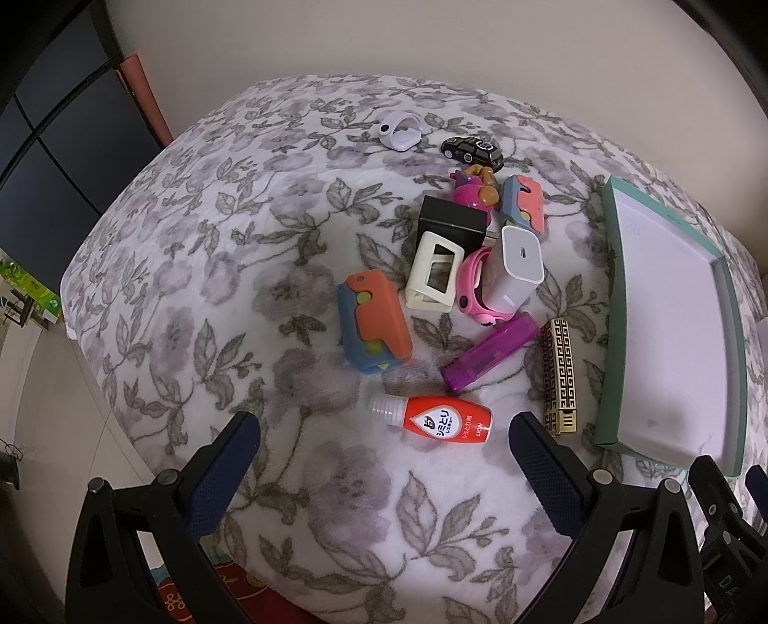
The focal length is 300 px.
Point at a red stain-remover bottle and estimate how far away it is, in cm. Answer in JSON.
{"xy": [449, 419], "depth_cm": 16.3}
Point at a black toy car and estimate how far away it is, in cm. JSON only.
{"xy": [470, 150], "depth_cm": 26.1}
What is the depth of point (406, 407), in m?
0.17
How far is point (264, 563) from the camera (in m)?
0.15
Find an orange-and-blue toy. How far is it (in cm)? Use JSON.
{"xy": [374, 330], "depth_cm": 18.9}
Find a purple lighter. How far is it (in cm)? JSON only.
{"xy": [516, 332], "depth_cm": 19.0}
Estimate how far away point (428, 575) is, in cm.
14.0
